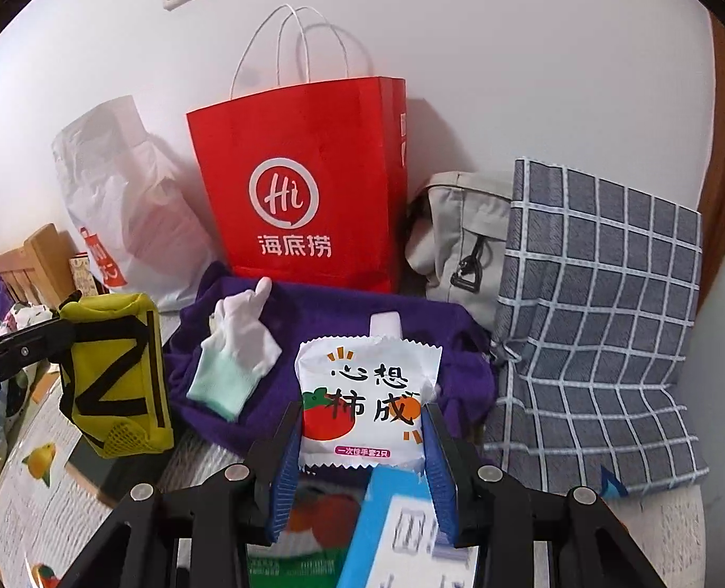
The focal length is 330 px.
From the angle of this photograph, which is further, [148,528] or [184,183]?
[184,183]

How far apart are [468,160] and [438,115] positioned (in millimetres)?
71

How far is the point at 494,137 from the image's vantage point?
35.9 centimetres

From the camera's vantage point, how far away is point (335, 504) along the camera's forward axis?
225mm

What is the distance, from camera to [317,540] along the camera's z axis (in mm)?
200

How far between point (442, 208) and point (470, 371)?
168 mm

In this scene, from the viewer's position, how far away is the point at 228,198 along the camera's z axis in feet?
1.182

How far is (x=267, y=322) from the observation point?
39.1 centimetres

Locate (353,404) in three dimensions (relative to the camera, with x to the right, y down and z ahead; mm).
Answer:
(-3, 39, 110)

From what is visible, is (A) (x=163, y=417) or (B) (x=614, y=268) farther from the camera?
(B) (x=614, y=268)

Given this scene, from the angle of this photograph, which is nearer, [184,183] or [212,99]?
[212,99]

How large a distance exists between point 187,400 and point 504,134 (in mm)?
492

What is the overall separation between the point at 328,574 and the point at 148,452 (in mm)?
157

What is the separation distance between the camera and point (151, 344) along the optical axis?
0.575 ft

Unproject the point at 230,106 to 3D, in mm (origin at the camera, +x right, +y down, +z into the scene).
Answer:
(-139, -205, 288)

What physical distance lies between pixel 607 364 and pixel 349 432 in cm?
31.8

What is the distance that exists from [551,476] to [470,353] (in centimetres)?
13.7

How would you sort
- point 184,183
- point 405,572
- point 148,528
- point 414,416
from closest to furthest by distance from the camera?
point 148,528, point 414,416, point 405,572, point 184,183

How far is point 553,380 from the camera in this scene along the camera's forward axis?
0.943 ft

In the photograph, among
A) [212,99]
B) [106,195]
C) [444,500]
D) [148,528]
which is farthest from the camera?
[212,99]

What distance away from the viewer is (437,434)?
0.090 m

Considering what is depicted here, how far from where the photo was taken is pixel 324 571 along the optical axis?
17.5cm

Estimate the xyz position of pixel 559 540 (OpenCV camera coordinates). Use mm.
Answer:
(47, 57, 50)
